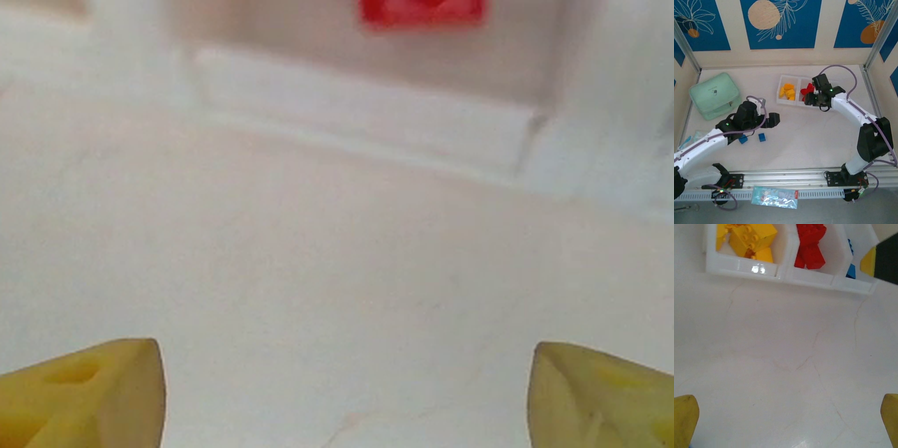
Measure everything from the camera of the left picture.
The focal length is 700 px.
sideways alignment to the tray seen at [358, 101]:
right 0.3 centimeters
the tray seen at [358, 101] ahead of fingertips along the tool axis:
9.4 centimeters
